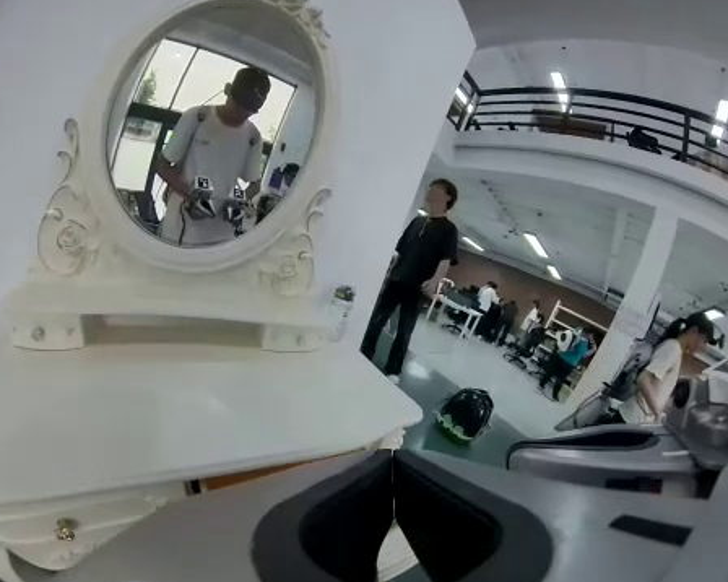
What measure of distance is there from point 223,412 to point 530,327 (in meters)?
5.047

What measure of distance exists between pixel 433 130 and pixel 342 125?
0.377m

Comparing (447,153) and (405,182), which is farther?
(447,153)

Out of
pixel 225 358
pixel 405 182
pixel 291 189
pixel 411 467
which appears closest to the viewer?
pixel 411 467

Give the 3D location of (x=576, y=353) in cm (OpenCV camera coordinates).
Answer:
(355.8, 93.6, 314.9)

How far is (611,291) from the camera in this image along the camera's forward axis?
3.357 meters

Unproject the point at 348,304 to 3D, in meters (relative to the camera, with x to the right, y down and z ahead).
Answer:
(-0.046, 0.040, 0.722)

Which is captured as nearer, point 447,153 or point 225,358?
point 225,358

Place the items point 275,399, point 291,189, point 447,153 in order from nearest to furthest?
point 275,399 < point 291,189 < point 447,153

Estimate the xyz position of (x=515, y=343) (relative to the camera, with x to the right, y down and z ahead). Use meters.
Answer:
(2.940, 0.956, 4.124)

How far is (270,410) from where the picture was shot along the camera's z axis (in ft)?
1.240

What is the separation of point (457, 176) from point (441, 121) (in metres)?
2.784

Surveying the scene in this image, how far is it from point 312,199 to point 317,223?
0.065m

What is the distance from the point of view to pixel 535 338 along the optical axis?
12.842 feet

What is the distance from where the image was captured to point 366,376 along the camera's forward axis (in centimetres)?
59.6

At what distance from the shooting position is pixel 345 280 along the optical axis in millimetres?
771

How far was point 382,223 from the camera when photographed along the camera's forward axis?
2.618 feet

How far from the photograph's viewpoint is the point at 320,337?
2.069 ft

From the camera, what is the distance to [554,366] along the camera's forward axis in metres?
3.408

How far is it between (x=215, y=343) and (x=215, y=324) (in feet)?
0.229

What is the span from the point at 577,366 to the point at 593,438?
469.1 centimetres

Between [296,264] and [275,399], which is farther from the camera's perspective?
[296,264]

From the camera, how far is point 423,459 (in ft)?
0.267
